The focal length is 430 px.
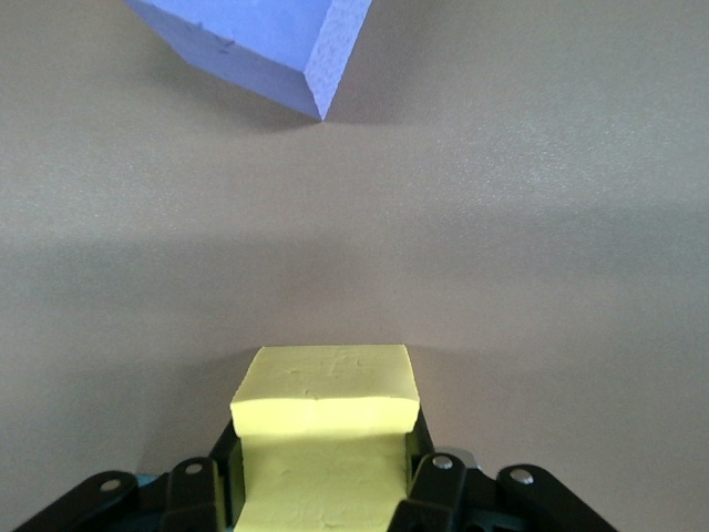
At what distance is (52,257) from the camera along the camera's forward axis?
0.182m

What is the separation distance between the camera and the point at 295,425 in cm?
13.0

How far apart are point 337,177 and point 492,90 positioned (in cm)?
7.3

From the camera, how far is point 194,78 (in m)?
0.174

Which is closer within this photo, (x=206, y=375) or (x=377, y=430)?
(x=377, y=430)

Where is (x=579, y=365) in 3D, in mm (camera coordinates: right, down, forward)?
(99, 43, 190)

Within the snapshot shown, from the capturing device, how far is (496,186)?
0.592 ft

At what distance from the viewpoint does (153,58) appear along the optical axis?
0.173 m

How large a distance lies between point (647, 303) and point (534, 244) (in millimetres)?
58

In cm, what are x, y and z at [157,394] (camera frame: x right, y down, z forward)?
(-8.9, 5.6, 19.0)

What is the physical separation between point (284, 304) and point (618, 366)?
0.151m

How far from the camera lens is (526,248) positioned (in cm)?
18.4

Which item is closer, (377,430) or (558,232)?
(377,430)

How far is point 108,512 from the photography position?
0.098 m

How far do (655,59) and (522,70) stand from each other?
2.16 inches

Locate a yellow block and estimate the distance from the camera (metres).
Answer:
[325, 416], 0.129 metres

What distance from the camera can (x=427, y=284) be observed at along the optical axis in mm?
184

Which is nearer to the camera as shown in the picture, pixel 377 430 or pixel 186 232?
pixel 377 430
